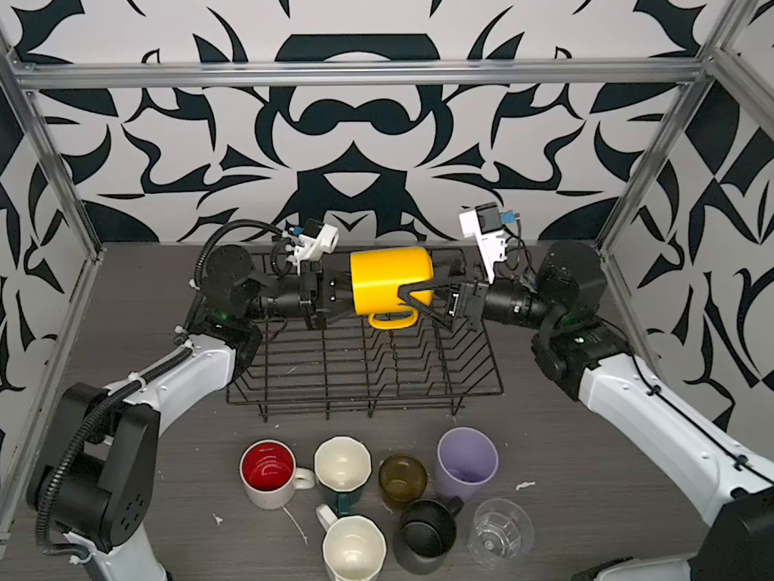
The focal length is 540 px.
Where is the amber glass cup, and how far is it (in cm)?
(403, 481), 87.6 cm
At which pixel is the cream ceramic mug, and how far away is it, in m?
(354, 547), 0.811 m
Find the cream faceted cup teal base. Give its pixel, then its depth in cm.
(343, 468), 87.8 cm
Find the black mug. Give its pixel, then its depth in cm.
(423, 540), 82.9 cm
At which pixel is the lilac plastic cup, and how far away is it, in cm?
(466, 455), 81.4 cm
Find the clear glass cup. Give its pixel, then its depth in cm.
(502, 531), 83.2 cm
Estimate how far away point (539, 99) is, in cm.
101.8
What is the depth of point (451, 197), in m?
1.187
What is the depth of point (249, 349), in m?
0.693
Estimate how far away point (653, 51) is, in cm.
94.1
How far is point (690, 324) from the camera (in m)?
1.006
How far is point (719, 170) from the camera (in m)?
0.928
